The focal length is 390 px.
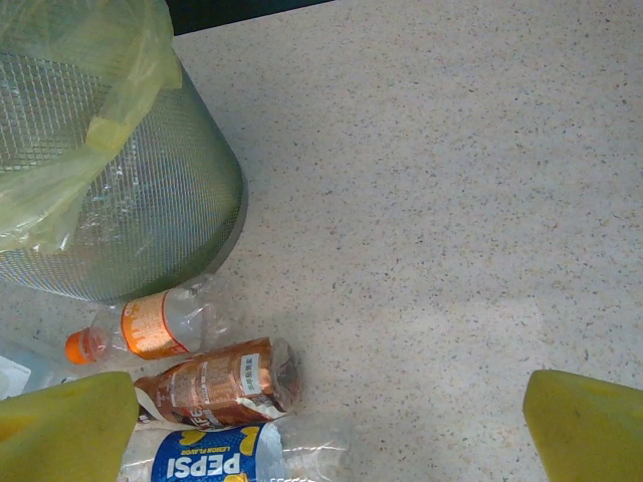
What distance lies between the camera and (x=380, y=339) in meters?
0.328

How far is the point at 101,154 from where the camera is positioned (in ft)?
0.602

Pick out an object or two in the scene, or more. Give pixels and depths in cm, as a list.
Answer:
- Pepsi bottle (216, 457): 26.4 cm

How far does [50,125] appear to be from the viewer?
17.7 cm

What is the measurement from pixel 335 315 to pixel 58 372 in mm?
240

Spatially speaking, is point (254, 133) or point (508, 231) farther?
point (254, 133)

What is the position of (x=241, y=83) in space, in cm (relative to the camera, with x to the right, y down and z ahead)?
(-9.9, -19.7, 47.9)

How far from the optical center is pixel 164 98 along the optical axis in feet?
0.814

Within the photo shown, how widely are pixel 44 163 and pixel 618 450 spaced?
22.3 cm

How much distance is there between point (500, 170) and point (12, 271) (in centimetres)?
39.2

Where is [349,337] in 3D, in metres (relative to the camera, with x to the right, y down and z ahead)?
(0.022, 0.079, 0.334)

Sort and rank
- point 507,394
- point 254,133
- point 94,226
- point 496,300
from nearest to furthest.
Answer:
1. point 94,226
2. point 507,394
3. point 496,300
4. point 254,133

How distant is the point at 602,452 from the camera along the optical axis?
0.229 feet

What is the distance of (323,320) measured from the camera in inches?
13.57

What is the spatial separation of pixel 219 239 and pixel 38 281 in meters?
0.141

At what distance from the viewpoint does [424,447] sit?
0.954 feet

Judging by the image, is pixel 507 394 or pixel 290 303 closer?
pixel 507 394

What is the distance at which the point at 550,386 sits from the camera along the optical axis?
0.085 m
